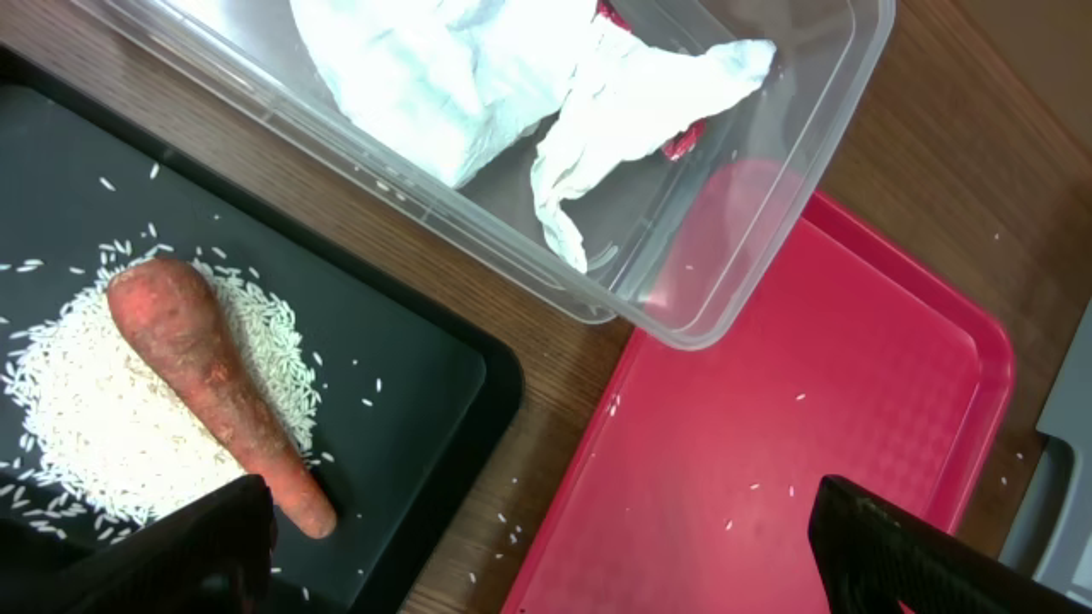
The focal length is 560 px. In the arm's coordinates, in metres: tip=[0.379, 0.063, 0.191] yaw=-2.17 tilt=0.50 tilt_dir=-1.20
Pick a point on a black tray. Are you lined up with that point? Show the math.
Black tray: at (412, 444)
Where the gripper would land: (429, 355)
Error right in the picture ≈ -0.009 m
Error up in the picture ≈ -0.046 m
Picture right, in the arm's axes = (cos(yaw), sin(yaw)) = (cos(-2.17), sin(-2.17)) = (-0.564, -0.826)
Picture up, in the arm's axes = (-sin(yaw), cos(yaw)) = (0.826, -0.564)
Move = error right × picture right + error up × picture up = -0.009 × (-0.564, -0.826) + (-0.046) × (0.826, -0.564) = (-0.033, 0.033) m
Goal = tip + move = (0.379, 0.063) + (-0.033, 0.033) = (0.346, 0.096) m
Length of the move = √((-0.033)² + 0.033²) = 0.047 m
Lined up (within 0.02 m)? 0.047 ≥ 0.02, so no
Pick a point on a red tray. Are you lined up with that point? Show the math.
Red tray: at (850, 384)
Where the gripper would land: (429, 355)
Error right in the picture ≈ 0.279 m
Error up in the picture ≈ -0.027 m
Picture right, in the arm's axes = (cos(yaw), sin(yaw)) = (cos(-2.17), sin(-2.17)) = (-0.564, -0.826)
Picture up, in the arm's axes = (-sin(yaw), cos(yaw)) = (0.826, -0.564)
Move = error right × picture right + error up × picture up = 0.279 × (-0.564, -0.826) + (-0.027) × (0.826, -0.564) = (-0.180, -0.215) m
Goal = tip + move = (0.379, 0.063) + (-0.180, -0.215) = (0.199, -0.152) m
Length of the move = √((-0.180)² + (-0.215)²) = 0.280 m
Lined up (within 0.02 m)? 0.280 ≥ 0.02, so no
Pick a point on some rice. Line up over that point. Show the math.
Rice: at (133, 457)
Where the gripper would land: (429, 355)
Error right in the picture ≈ -0.132 m
Error up in the picture ≈ -0.043 m
Picture right, in the arm's axes = (cos(yaw), sin(yaw)) = (cos(-2.17), sin(-2.17)) = (-0.564, -0.826)
Picture up, in the arm's axes = (-sin(yaw), cos(yaw)) = (0.826, -0.564)
Move = error right × picture right + error up × picture up = -0.132 × (-0.564, -0.826) + (-0.043) × (0.826, -0.564) = (0.039, 0.133) m
Goal = tip + move = (0.379, 0.063) + (0.039, 0.133) = (0.418, 0.196) m
Length of the move = √(0.039² + 0.133²) = 0.139 m
Lined up to begin with (within 0.02 m)? 0.139 ≥ 0.02, so no
